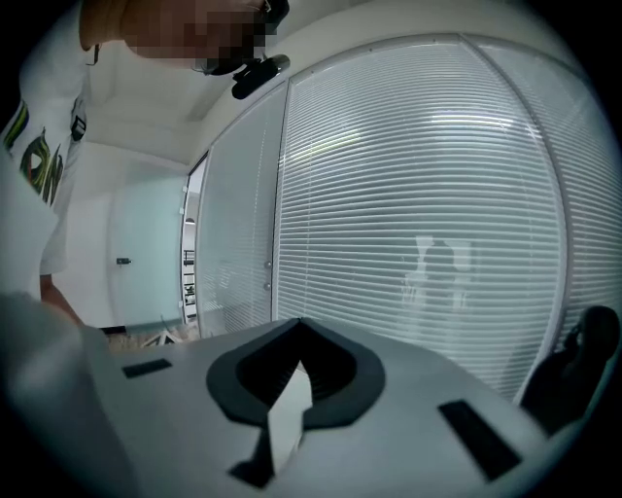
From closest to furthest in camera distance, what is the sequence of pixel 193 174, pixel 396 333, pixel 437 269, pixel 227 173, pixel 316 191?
pixel 437 269, pixel 396 333, pixel 316 191, pixel 227 173, pixel 193 174

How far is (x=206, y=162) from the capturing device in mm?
1272

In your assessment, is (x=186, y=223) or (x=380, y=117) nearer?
(x=380, y=117)

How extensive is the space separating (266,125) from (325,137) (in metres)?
0.496

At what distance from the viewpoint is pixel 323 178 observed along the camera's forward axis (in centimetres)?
52.8

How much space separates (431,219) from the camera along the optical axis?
0.335 metres

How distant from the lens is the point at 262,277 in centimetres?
68.2

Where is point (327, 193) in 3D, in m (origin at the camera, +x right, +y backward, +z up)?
(0.067, -0.518, 0.196)

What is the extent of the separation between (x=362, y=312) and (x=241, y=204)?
82.8 cm

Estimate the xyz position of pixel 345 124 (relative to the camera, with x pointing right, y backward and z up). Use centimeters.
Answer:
(14.8, -47.8, 49.0)

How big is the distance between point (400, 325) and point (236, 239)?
88.4 cm

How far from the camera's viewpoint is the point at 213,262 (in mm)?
1002

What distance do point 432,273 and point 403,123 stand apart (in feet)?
1.641

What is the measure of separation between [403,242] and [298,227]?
37.7 cm

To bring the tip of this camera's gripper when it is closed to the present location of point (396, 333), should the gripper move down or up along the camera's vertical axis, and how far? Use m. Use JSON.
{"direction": "down", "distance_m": 0.211}

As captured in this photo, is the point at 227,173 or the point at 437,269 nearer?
the point at 437,269

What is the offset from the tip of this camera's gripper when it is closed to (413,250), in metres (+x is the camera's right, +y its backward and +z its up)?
(0.302, -0.256, 0.042)

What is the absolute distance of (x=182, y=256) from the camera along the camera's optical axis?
1752 mm

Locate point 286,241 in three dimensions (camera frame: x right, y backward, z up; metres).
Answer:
(-0.095, -0.612, 0.020)

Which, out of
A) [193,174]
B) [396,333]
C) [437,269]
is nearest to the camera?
[437,269]

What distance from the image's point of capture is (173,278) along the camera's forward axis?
1.666 meters

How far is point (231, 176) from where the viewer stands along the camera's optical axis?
0.912 m

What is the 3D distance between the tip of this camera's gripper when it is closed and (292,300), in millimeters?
509

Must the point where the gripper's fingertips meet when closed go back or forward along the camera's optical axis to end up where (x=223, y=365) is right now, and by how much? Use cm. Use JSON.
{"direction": "back", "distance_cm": 5.6}

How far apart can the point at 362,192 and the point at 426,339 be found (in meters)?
0.501

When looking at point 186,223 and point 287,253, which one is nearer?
point 287,253

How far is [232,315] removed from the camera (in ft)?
2.755
